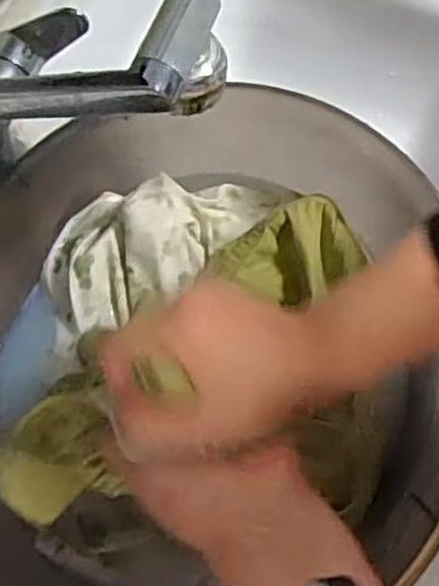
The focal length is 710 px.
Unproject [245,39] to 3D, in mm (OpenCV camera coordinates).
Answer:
(28, -276, 743)

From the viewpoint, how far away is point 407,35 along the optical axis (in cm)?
68.1

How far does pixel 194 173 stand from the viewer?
63.0 centimetres

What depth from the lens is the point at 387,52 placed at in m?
0.701

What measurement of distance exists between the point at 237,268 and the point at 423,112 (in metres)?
0.319

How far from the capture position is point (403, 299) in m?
0.360

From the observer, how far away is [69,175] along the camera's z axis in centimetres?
58.6

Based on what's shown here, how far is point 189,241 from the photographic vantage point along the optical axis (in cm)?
57.0

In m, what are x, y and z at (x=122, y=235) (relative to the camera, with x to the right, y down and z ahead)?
(-0.074, -0.047, 0.567)

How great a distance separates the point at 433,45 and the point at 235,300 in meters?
0.430

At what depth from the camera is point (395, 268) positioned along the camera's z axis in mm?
371

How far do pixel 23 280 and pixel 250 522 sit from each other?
0.987 ft

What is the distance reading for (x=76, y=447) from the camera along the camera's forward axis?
439mm

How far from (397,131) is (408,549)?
45.1cm

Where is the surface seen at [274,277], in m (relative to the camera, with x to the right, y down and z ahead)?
(0.043, -0.014, 0.546)

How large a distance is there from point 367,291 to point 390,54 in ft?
1.382

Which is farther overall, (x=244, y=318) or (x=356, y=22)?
(x=356, y=22)

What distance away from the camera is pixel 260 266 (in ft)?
1.797

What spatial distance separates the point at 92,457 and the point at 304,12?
0.490m
